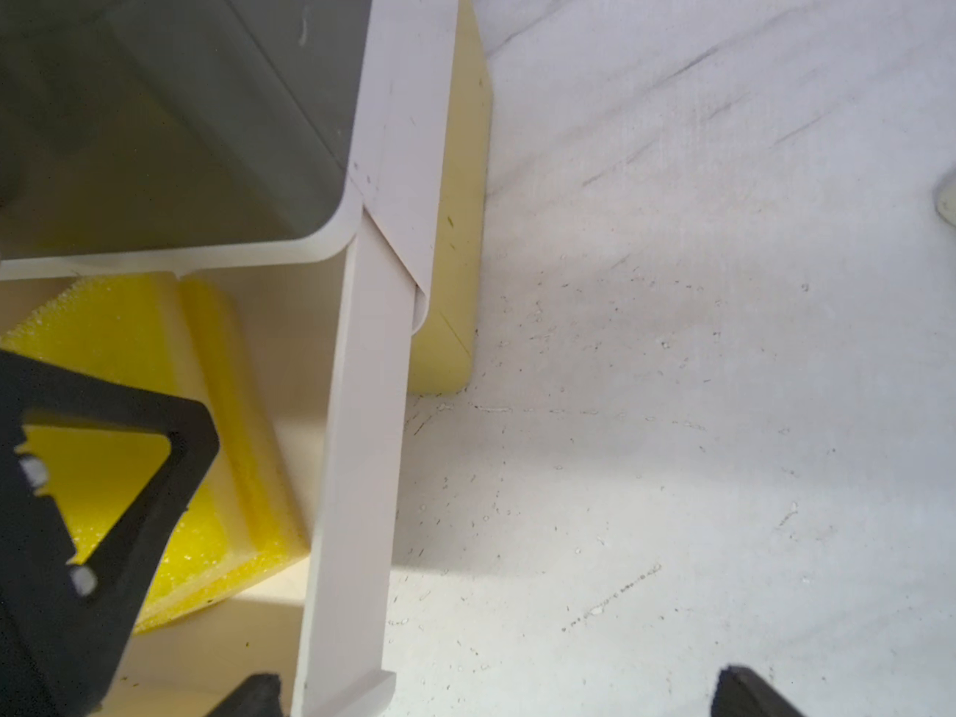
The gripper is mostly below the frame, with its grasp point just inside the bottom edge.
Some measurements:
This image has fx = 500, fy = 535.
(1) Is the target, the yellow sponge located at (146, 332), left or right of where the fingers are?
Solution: left
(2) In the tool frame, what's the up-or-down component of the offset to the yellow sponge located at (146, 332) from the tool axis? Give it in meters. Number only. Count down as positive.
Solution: -0.034
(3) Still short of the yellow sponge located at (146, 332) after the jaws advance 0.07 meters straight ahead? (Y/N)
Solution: Y
